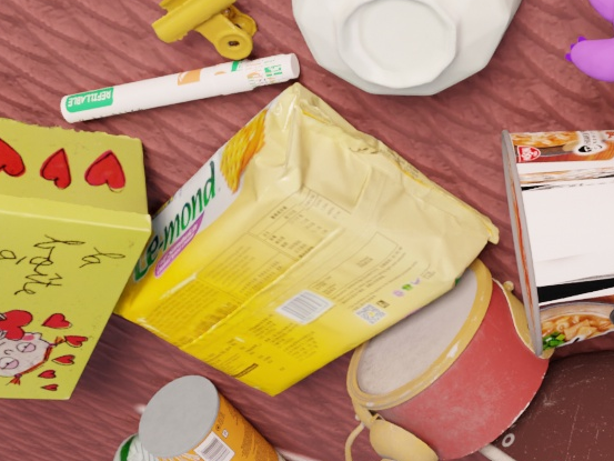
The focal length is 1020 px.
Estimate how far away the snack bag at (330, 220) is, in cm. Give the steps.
Endpoints: (191, 356), (396, 152)
Physical size ≈ 18.5 cm
Size in pixels = √((396 - 191)² + (356 - 152)²) = 289 px
Depth = focal length × physical size / size in pixels = 1020 × 18.5 / 289 = 65.3 cm
